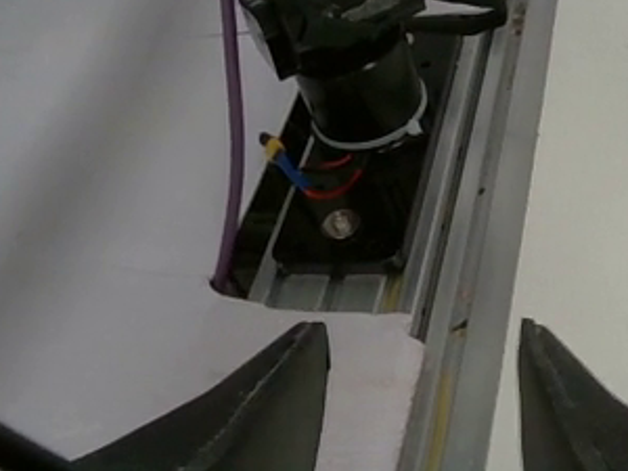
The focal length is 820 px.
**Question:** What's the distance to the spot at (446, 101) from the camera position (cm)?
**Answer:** 46.9 cm

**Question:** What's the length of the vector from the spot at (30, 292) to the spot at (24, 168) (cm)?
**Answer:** 11.8 cm

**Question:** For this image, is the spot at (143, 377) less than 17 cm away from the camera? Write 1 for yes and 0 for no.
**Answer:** 0

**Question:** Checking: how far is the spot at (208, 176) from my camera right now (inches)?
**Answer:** 19.6 in

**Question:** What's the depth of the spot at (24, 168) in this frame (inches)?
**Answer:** 22.3 in

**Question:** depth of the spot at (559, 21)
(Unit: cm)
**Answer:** 48.6 cm

